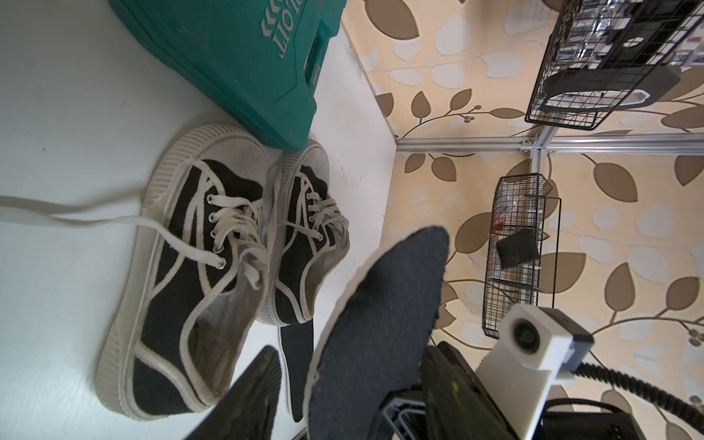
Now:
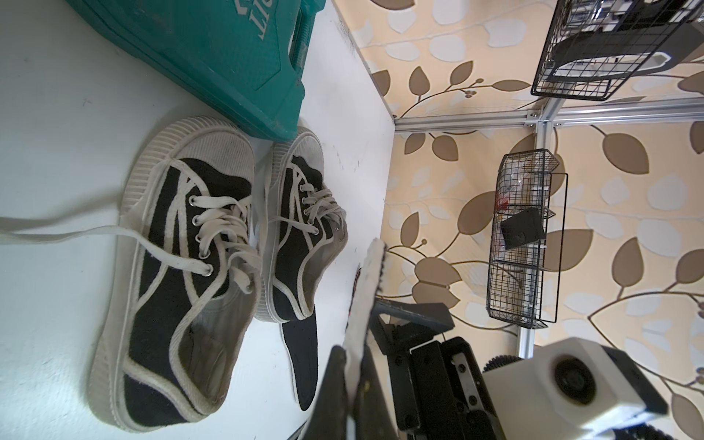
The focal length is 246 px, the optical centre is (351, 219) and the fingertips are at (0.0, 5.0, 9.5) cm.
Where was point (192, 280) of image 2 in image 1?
[206, 272]
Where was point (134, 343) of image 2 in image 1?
[146, 329]
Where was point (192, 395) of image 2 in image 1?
[197, 385]
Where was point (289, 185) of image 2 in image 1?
[297, 192]
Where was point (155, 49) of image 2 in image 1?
[191, 62]
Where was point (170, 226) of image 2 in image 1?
[189, 220]
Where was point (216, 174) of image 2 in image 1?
[233, 176]
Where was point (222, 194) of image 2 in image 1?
[237, 195]
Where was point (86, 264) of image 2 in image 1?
[107, 252]
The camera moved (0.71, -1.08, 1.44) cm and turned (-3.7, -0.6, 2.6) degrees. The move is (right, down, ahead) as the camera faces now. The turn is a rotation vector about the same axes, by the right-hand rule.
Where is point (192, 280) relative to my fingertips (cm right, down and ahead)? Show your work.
Match in image 1: (206, 272)
Lens distortion: small
With the camera's turn undone = (206, 272) rotated by (3.7, 0.6, -2.6) degrees = (213, 262)
Parallax in x = 213 - 192 = 21 px
Pixels from centre = 213 - 351 = -138 px
Depth = (focal length · move right - pixels from centre · move ahead) / parallax = (246 · 0.71 - (-138) · 1.44) / 21 = (174.66 - (-198.72)) / 21 = 373.38 / 21 = 17.8 cm
Right of the camera ≈ -11.5 cm
Down from the camera ≈ 4.1 cm
Offset = (right, down, depth) - fingertips = (-11.5, 4.1, 17.8) - (0.0, 5.0, 9.5) = (-11.5, -0.9, 8.3) cm
Between the fingers? no
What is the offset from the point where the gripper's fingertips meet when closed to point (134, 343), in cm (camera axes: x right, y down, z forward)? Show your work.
Match in image 1: (146, 329)
Lens distortion: small
With the camera's turn undone = (146, 329) rotated by (3.7, 0.6, -2.6) degrees = (160, 318)
Parallax in x = 160 - 134 = 26 px
Pixels from centre = 160 - 351 = -191 px
Depth = (focal length · move right - pixels from centre · move ahead) / parallax = (246 · 0.71 - (-191) · 1.44) / 26 = (174.66 - (-275.04)) / 26 = 449.7 / 26 = 17.3 cm
Right of the camera ≈ -15.4 cm
Down from the camera ≈ 8.2 cm
Offset = (right, down, depth) - fingertips = (-15.4, 8.2, 17.3) - (0.0, 5.0, 9.5) = (-15.4, 3.2, 7.8) cm
Between the fingers? no
